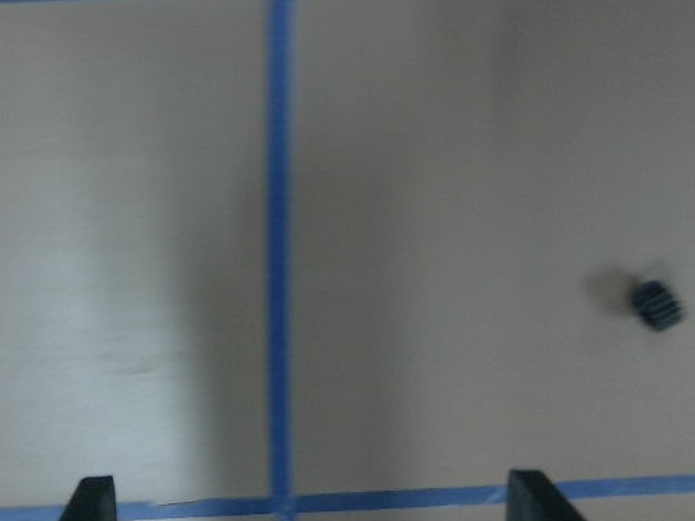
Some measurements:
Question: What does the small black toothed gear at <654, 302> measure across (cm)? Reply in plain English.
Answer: The small black toothed gear at <654, 302> has a width of 1.7 cm.

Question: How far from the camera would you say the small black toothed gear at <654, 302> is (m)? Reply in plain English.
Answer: Seen from the camera, the small black toothed gear at <654, 302> lies at a depth of 0.306 m.

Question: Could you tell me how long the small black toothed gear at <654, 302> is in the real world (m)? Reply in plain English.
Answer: In real life, the small black toothed gear at <654, 302> is about 0.026 m long.

